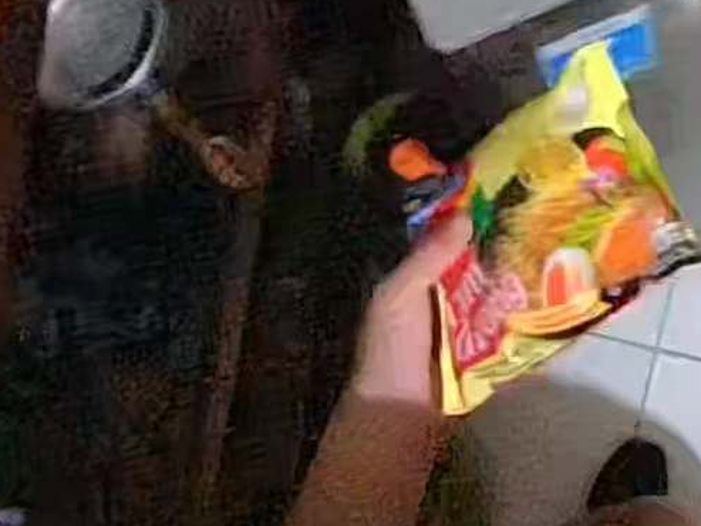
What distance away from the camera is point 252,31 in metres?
1.134

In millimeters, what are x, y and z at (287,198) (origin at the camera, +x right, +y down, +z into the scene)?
(-67, -72, 1171)

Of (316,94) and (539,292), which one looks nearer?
(539,292)

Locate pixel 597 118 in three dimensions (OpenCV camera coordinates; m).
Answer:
(0.107, -0.062, 0.429)

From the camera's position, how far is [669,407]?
142.4cm

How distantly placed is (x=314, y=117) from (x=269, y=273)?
0.188 meters

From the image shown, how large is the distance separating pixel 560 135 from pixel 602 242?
49 mm

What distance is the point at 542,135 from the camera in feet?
1.405

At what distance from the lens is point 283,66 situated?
1159mm

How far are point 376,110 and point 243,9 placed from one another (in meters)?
0.190

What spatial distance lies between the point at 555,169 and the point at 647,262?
2.19 inches

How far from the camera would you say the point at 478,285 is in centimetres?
44.4

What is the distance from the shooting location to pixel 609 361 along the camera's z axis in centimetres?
143.3

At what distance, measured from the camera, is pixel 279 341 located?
3.821ft

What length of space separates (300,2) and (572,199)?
0.790 meters

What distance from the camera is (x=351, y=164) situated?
1.209 m

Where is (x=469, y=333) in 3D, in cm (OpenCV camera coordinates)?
(5.4, 3.2, 45.2)

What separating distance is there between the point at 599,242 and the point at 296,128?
0.794 meters

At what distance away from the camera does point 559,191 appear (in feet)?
1.387
